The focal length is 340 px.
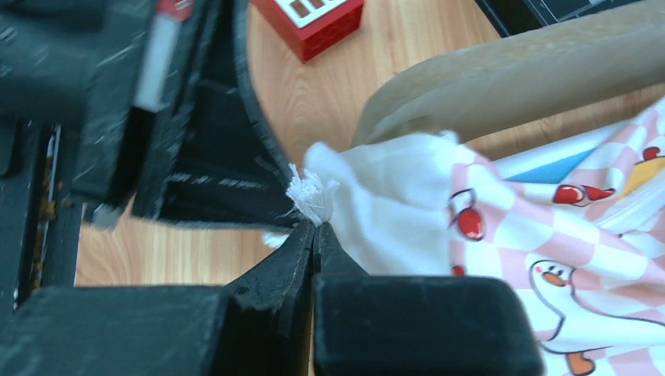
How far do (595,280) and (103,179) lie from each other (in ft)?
0.57

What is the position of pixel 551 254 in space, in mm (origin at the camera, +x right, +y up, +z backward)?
(82, -25, -123)

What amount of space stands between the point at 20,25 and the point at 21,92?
0.02m

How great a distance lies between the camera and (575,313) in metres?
0.12

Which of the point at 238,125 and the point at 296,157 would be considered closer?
the point at 238,125

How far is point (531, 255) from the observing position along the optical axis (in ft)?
0.41

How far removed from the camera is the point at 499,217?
0.12m

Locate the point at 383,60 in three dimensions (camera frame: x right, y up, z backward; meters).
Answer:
(0.048, 0.109, -0.293)

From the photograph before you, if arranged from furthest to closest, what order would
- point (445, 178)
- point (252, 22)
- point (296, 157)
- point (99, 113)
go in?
1. point (252, 22)
2. point (296, 157)
3. point (445, 178)
4. point (99, 113)

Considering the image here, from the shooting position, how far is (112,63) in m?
0.10

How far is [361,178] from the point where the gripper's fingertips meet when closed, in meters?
0.03

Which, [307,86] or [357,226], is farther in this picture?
[307,86]

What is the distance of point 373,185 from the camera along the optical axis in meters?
0.16

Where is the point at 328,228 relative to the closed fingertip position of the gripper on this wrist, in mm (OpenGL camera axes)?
(6, 1, 17)

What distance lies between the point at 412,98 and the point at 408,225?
5.2 centimetres

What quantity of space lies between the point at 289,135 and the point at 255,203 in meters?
0.12

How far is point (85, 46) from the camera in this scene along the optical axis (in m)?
0.10

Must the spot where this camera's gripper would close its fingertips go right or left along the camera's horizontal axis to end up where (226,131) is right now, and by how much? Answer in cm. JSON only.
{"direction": "left", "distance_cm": 3.6}

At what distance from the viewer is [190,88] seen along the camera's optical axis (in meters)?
0.11

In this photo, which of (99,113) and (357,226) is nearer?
(99,113)

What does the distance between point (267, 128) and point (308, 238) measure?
0.05 m

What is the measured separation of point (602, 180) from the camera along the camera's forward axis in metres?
0.15

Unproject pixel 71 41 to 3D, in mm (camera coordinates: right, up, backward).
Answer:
(-78, 44, -101)

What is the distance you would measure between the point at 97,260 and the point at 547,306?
0.904ft

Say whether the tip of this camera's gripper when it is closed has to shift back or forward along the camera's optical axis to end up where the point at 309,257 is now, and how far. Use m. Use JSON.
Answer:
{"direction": "back", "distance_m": 0.046}

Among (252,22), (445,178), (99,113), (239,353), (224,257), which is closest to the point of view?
(239,353)

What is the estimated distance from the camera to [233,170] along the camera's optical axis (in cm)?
14.9
